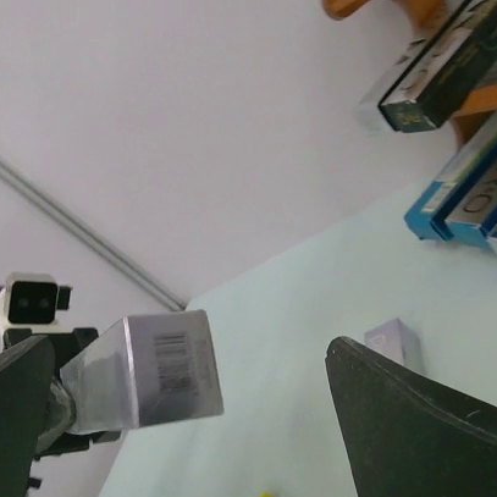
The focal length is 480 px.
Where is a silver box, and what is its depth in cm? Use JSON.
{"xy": [147, 373], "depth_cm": 17.5}
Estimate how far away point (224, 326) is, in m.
0.917
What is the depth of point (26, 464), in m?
0.127
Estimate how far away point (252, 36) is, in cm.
63.0
